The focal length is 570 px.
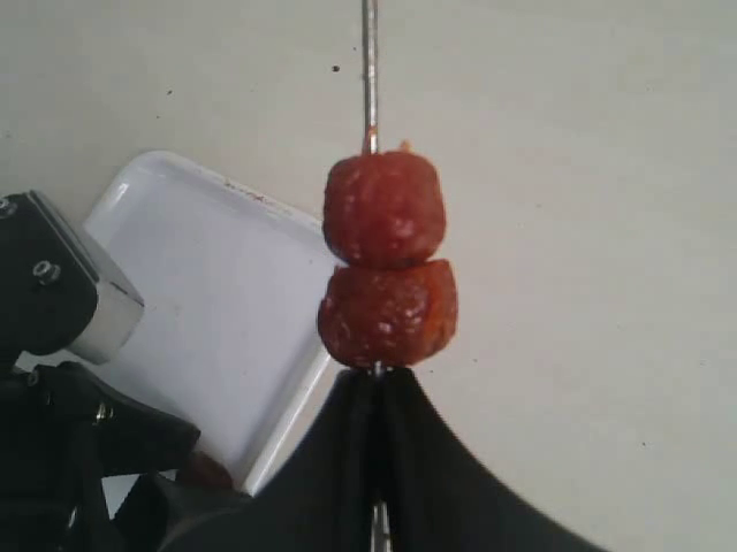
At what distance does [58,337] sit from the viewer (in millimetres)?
169

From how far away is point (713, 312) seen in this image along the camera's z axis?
0.235 m

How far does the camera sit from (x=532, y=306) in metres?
0.259

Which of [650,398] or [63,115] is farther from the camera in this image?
[63,115]

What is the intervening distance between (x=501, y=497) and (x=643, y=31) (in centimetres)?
29.0

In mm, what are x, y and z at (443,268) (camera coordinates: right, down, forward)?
(16, 3, 113)

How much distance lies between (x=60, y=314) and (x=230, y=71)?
0.252 meters

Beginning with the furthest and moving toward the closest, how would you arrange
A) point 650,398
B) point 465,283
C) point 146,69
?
point 146,69
point 465,283
point 650,398

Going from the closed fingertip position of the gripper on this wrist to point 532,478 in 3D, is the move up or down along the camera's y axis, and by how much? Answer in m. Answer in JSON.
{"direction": "down", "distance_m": 0.059}

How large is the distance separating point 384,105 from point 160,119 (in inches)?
6.29

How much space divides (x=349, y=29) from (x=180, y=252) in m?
0.174

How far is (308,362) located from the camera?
28.1 centimetres

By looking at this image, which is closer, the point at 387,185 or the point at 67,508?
the point at 387,185

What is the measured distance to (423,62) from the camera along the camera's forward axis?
1.084ft

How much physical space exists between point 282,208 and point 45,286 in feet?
0.510

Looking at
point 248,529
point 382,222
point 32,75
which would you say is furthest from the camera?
point 32,75

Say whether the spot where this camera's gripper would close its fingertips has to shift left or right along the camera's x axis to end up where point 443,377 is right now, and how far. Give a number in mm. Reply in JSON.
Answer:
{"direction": "right", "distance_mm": 34}

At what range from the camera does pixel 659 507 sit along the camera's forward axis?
0.712ft

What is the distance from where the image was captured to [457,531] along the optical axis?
6.3 cm

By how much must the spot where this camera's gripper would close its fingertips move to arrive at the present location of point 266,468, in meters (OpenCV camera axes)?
(-0.048, 0.067, 0.145)

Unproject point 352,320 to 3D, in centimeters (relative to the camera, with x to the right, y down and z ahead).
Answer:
(-0.2, 1.3, 10.7)

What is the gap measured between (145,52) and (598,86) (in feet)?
1.024

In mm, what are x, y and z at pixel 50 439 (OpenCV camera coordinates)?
(-111, 66, 201)

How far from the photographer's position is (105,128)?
1.313ft

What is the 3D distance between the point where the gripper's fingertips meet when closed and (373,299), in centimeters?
2.9

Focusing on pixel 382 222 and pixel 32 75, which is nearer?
pixel 382 222

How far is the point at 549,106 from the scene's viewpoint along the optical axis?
29.3 centimetres
